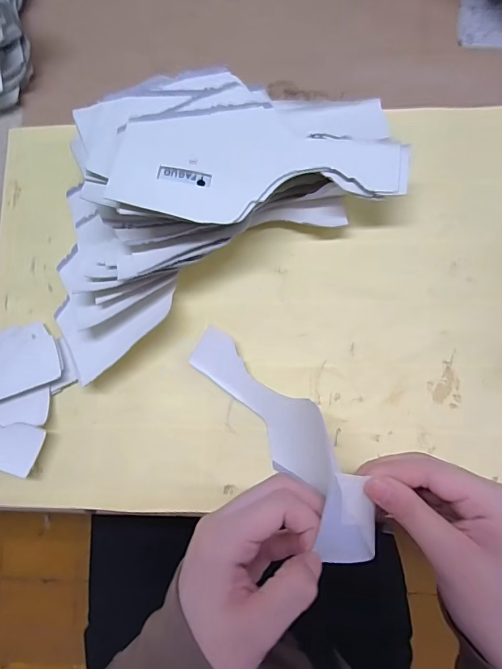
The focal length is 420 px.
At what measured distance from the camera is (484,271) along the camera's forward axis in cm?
31.7

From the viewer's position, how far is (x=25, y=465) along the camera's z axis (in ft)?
1.018

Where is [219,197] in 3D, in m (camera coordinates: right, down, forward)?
(-0.021, -0.091, 0.281)

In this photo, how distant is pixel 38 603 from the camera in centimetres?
101.0

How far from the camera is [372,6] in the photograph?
1.173 ft

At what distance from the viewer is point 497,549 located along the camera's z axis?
21.8cm

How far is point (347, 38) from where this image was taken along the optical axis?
0.358 m

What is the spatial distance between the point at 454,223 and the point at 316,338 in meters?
0.137

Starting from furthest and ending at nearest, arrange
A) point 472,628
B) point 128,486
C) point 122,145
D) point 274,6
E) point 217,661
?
point 274,6
point 128,486
point 122,145
point 472,628
point 217,661

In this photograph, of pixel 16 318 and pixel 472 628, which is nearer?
pixel 472 628

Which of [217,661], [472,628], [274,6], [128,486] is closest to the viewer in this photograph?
[217,661]

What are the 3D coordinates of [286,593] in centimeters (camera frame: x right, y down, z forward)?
(1.7, 12.1, 19.7)

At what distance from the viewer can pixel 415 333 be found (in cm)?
31.8

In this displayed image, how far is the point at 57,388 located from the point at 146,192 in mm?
168

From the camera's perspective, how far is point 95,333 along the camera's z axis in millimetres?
329

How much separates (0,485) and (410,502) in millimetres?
298

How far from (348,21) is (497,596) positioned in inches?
16.85

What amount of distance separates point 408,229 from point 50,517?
1078 millimetres

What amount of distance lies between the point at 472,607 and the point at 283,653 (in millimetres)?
231

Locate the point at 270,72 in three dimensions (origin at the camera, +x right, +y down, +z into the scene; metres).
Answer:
(0.016, -0.221, 0.356)

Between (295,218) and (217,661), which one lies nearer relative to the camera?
(217,661)

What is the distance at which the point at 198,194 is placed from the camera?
0.920 feet

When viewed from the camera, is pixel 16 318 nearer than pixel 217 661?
No
